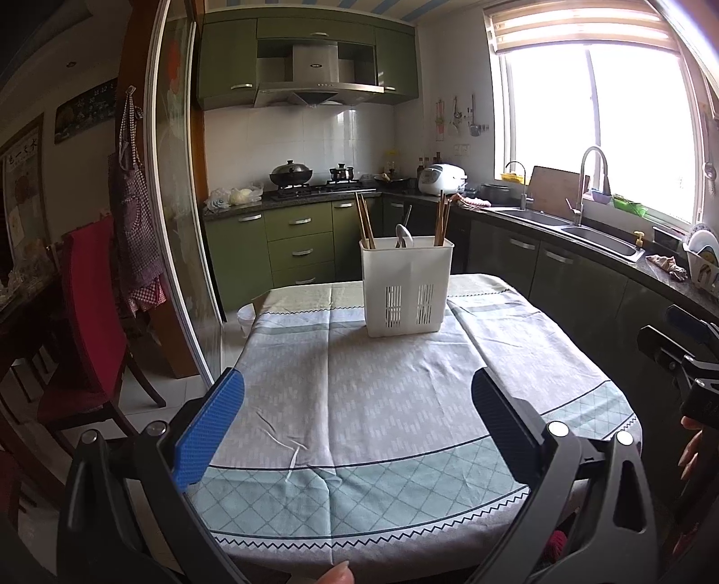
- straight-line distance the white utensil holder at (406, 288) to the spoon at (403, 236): 8.6cm
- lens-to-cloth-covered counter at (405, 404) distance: 33.0cm
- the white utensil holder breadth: 13.7cm
